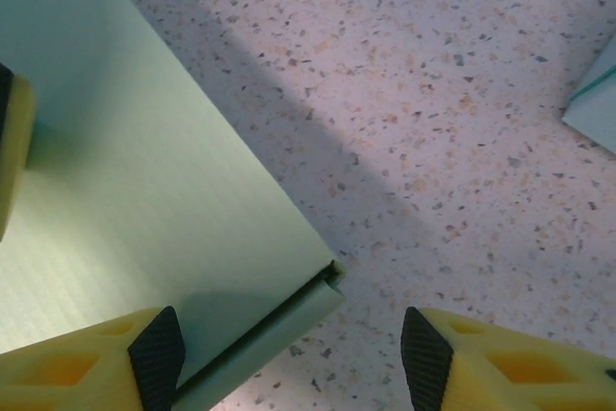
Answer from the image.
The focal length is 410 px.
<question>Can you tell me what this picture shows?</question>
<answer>A close-up view between two yellow gripper fingers with dark ridged pads shows a pale box-like object on a speckled surface, with part of another pale object at the right edge.</answer>
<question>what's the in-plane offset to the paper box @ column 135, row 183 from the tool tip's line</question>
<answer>Left: 3.9 cm, up: 2.5 cm.</answer>
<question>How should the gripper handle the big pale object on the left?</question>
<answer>Grip its edge gently to avoid crushing it</answer>
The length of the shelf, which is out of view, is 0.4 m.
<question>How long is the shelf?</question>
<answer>0.4 m</answer>
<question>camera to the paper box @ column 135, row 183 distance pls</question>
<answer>10.3 cm.</answer>
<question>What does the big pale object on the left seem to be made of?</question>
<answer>Cardboard</answer>
